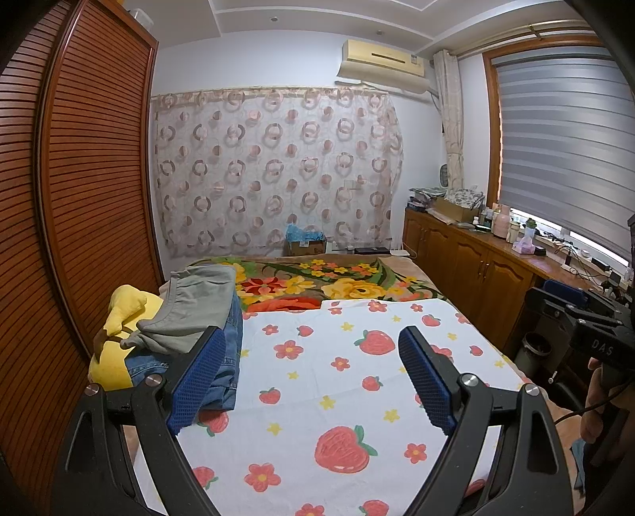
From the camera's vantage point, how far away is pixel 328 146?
1900mm

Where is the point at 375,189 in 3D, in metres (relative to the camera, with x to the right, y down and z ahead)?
(0.567, -0.690, 2.067)

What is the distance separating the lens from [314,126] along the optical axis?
1.821m

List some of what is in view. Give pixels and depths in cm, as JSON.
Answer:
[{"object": "yellow cushion", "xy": [115, 348], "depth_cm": 41.9}]

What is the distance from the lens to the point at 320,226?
214.0 cm

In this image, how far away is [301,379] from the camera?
36.7 centimetres

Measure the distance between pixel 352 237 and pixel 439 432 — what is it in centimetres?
201.9

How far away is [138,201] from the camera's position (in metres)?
0.884

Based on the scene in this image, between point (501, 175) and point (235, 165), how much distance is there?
220.1 centimetres

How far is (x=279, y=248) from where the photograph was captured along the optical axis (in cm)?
216.3

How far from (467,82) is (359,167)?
1409 millimetres

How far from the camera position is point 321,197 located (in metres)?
2.057

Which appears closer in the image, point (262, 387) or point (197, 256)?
point (262, 387)

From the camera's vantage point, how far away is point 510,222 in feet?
4.252

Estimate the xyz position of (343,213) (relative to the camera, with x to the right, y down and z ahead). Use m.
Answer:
(0.285, -0.470, 2.125)

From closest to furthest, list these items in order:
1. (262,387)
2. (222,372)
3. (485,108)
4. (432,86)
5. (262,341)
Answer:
(222,372)
(262,387)
(262,341)
(485,108)
(432,86)

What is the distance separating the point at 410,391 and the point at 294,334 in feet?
0.811

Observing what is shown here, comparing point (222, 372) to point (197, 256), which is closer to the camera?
point (222, 372)
